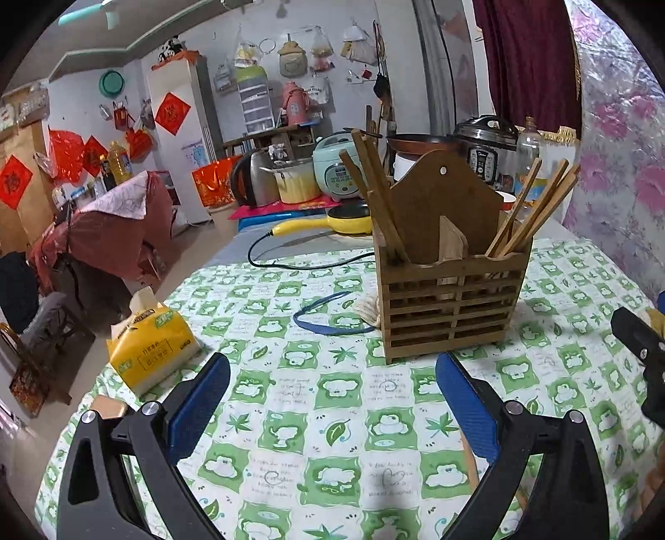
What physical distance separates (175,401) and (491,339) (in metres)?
0.28

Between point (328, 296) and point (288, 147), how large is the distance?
69.29 inches

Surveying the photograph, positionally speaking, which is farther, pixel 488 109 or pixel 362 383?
pixel 488 109

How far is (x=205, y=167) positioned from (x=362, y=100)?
1.44 metres

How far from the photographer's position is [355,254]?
0.48m

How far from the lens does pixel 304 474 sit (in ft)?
0.53

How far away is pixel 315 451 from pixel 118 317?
70.88 inches

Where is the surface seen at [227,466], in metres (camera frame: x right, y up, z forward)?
(-0.093, -0.161, 0.168)

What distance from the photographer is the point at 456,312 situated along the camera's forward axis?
0.22 meters

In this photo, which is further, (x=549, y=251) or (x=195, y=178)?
(x=195, y=178)

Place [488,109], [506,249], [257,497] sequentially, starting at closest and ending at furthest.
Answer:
[257,497], [506,249], [488,109]

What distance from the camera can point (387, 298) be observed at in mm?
214

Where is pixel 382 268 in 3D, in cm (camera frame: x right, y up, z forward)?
(3.8, 1.1, 19.8)

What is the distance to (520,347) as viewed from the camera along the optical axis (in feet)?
0.75

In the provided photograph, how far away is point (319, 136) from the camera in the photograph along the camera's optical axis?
2.00m

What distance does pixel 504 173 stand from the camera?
2.127 feet

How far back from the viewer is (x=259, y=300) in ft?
1.29
